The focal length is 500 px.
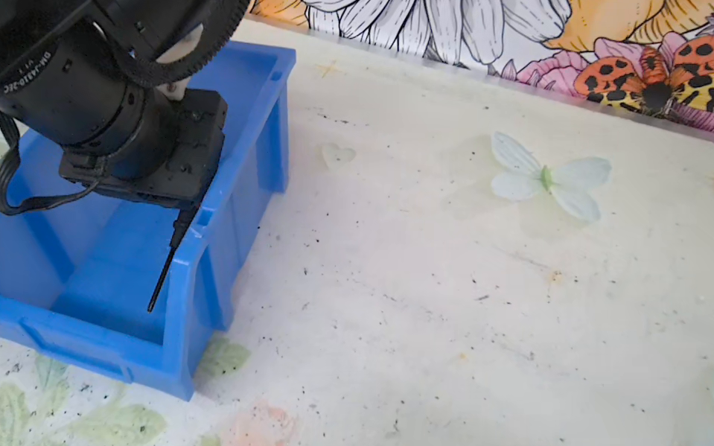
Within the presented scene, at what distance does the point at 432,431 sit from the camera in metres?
0.329

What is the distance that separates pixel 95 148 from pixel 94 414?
175mm

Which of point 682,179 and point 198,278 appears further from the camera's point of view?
point 682,179

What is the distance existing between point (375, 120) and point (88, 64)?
1.118 feet

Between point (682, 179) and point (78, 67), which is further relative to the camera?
point (682, 179)

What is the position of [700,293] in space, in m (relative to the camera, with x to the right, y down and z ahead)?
(0.248, 0.048, 0.416)

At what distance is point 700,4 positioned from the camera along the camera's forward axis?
1.614 ft

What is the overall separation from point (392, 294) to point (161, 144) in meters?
0.202

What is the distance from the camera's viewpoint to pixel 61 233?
347 millimetres

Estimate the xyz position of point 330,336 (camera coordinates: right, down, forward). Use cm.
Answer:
(-2.2, 7.7, 36.2)

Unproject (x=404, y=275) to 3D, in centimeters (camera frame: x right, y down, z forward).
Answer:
(3.3, 3.8, 40.0)

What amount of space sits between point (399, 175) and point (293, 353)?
0.627 ft

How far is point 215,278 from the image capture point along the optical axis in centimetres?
30.4

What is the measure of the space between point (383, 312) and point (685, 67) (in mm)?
385

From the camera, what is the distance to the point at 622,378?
14.39 inches

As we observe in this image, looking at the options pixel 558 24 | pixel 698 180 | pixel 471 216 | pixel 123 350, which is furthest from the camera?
pixel 558 24

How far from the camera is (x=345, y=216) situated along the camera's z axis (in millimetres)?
433

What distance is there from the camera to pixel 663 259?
433 mm

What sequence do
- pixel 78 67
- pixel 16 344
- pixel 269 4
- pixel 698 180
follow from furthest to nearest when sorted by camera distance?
pixel 269 4 > pixel 698 180 > pixel 16 344 > pixel 78 67

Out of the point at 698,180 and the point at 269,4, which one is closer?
the point at 698,180

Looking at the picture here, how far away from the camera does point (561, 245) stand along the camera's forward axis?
434 mm

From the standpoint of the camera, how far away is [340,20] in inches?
24.82

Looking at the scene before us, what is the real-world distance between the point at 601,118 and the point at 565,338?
253 millimetres
